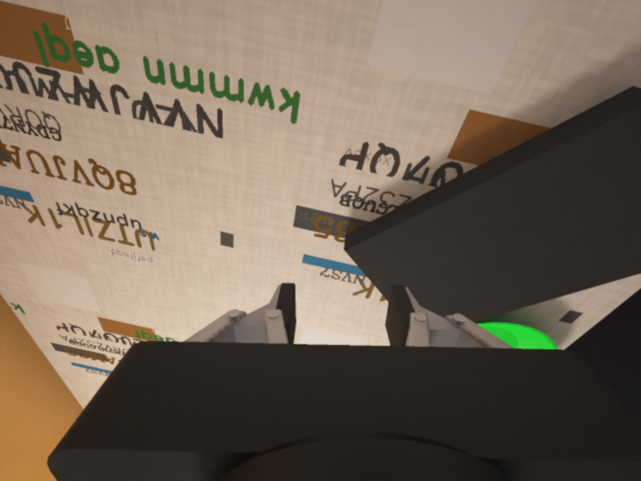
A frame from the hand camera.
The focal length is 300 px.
Horizontally, the box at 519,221 is offset from the gripper to the right.
Horizontally, point 33,71 is offset from the gripper to the left.
Horizontally, point 320,285 is offset from the gripper to the left.
Horizontally, point 307,2 is offset from the gripper to the left.
In the end effector frame, the vertical misalignment between the approach axis and point 33,71 is one hundred two millimetres up.
